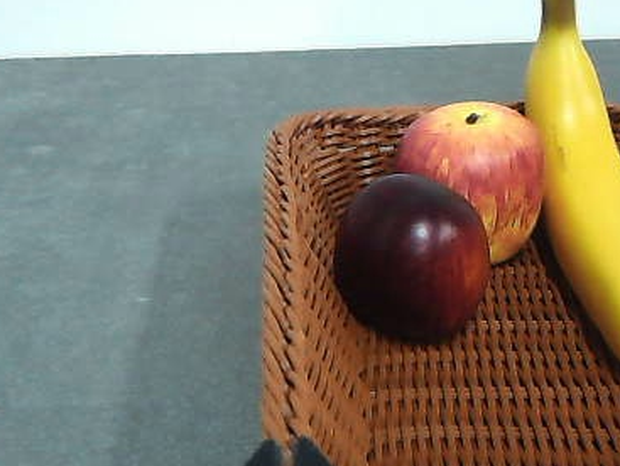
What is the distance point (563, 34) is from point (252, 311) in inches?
7.59

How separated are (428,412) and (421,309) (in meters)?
0.041

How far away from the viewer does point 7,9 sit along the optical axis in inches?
26.75

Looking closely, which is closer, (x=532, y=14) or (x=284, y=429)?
(x=284, y=429)

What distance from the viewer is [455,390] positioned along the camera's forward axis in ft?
0.974

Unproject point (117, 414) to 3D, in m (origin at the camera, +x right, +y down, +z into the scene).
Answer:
(-0.076, 0.072, 0.298)

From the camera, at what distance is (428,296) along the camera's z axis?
299 millimetres

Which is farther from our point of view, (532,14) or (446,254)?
(532,14)

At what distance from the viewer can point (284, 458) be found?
0.613ft

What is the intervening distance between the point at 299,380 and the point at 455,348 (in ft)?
0.385

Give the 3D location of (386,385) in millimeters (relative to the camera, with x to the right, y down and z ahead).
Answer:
(30, 60, 298)

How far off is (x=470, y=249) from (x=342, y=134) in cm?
12.5

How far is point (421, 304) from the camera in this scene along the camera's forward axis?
0.986 feet

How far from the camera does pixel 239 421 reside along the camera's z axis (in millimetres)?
293

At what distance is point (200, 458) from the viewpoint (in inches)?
10.91

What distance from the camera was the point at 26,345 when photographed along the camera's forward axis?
1.103ft

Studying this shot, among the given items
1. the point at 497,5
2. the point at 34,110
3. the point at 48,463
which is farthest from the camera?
the point at 497,5

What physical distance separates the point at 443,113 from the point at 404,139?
0.021 metres

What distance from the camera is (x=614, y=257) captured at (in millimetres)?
313

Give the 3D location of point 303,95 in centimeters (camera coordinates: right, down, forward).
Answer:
(-0.6, -10.9, 61.8)

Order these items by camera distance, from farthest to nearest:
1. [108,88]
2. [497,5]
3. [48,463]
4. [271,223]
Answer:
[497,5] > [108,88] > [271,223] > [48,463]

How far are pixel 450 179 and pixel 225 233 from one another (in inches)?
5.49

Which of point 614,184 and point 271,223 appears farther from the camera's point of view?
point 614,184
